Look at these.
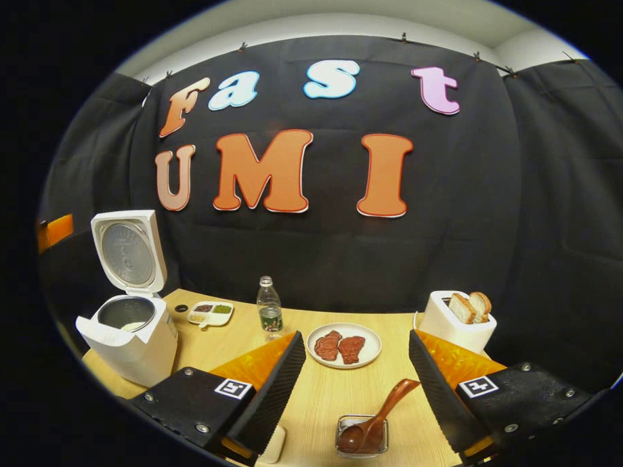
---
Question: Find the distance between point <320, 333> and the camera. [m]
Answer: About 0.539m

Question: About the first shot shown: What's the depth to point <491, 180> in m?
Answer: About 0.517m

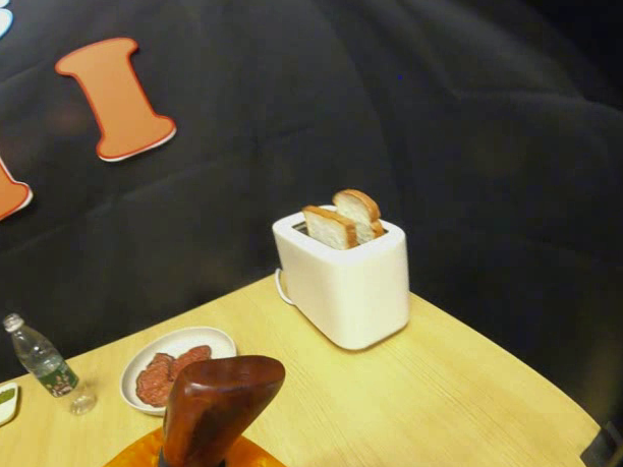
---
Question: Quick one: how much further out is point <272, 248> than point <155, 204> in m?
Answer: About 0.140m

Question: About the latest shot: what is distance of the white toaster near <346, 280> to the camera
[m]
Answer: About 0.369m

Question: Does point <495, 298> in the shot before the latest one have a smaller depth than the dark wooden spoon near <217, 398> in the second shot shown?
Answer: No

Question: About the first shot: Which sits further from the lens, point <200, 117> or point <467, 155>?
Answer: Point <200, 117>

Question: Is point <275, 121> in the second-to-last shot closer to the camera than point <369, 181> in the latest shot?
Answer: Yes

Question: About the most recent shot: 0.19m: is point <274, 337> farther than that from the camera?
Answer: Yes

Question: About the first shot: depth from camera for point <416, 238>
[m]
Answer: About 0.612m

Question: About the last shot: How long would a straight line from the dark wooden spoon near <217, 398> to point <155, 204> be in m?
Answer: About 0.564m

